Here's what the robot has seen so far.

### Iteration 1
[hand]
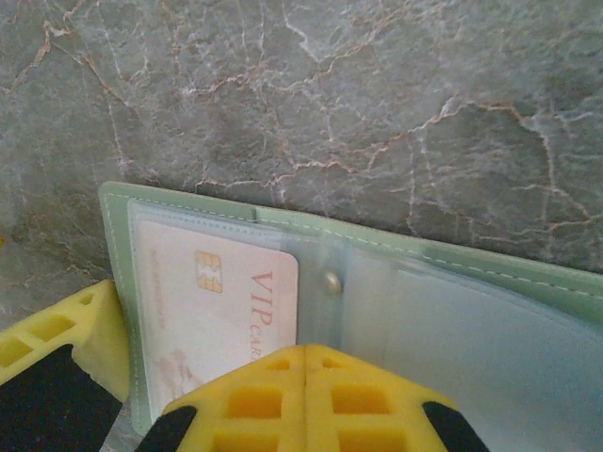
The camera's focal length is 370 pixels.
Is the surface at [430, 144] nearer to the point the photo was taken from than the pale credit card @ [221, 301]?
Yes.

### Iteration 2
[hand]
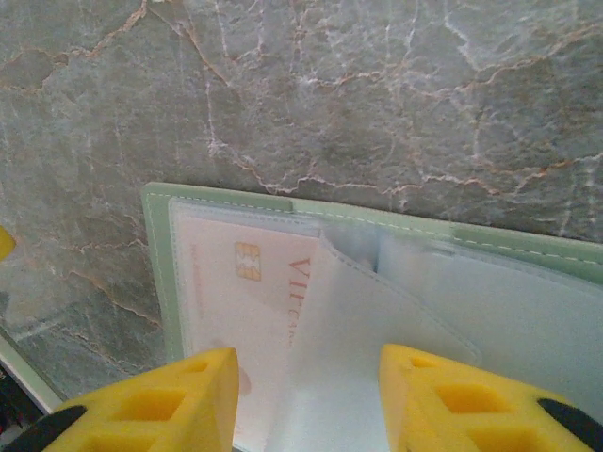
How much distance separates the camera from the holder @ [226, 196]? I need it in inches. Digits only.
4.6
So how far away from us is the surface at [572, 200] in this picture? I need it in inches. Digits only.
2.9
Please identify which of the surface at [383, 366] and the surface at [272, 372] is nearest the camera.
surface at [383, 366]

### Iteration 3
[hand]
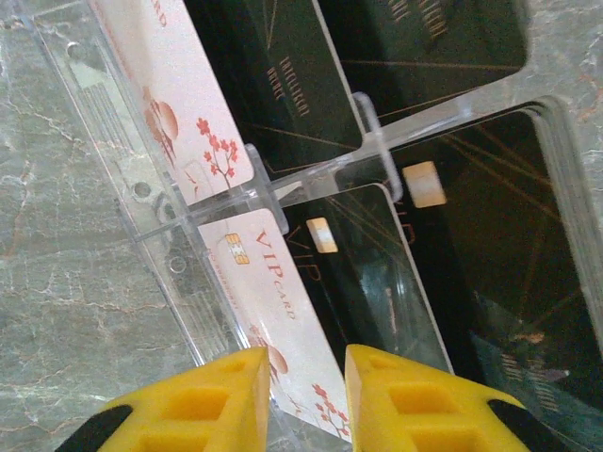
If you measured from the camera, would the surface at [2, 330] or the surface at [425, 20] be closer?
surface at [425, 20]
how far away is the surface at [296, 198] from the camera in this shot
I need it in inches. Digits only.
4.1
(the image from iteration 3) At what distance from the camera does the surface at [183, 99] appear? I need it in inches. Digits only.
4.4

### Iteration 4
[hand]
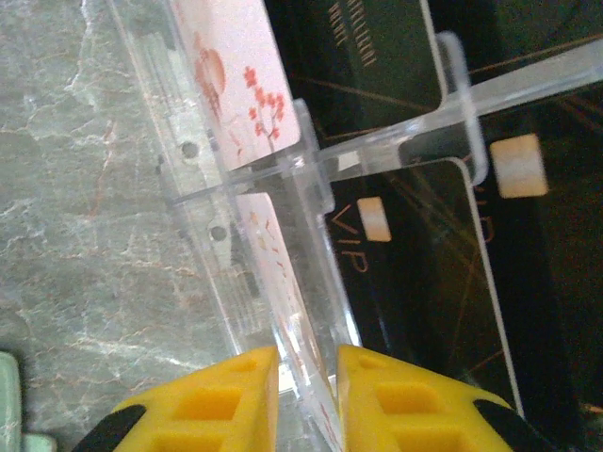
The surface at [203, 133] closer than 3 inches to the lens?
No.
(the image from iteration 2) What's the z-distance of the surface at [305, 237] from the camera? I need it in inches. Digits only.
4.0

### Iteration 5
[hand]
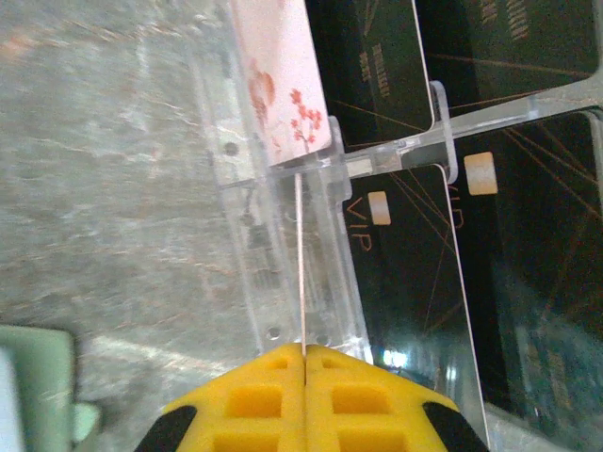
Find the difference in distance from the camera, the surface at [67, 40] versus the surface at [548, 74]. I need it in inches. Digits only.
3.7
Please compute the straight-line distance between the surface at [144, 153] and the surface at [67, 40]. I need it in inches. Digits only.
2.6
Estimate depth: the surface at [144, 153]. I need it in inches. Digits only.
7.3

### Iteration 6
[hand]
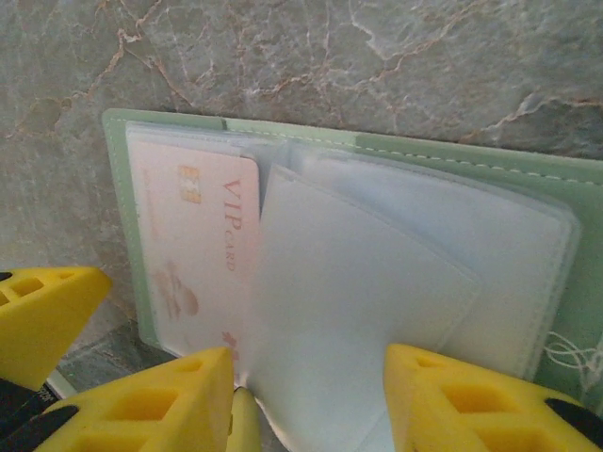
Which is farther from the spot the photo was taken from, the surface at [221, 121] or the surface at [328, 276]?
surface at [221, 121]
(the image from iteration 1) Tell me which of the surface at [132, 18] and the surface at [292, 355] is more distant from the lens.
surface at [132, 18]
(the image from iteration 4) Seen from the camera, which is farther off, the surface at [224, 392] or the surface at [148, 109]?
surface at [148, 109]
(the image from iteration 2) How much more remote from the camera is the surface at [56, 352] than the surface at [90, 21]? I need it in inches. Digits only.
3.7
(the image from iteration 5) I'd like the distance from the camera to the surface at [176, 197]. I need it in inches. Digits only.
7.4
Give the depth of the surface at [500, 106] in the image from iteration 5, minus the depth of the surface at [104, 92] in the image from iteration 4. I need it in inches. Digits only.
-2.2
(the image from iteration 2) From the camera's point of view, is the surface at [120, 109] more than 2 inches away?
Yes.
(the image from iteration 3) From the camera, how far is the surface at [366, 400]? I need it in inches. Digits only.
2.6
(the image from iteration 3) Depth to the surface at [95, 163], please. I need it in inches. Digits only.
6.2
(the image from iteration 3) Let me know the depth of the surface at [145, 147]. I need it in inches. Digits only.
6.3
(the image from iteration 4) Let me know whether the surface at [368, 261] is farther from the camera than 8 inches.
No.
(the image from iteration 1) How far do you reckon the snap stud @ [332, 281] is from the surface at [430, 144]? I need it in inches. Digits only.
1.6
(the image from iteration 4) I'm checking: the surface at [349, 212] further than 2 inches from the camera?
Yes.
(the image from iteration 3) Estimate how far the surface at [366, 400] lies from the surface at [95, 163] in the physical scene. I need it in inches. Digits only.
5.8
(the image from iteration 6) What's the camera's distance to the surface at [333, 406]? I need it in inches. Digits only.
4.3
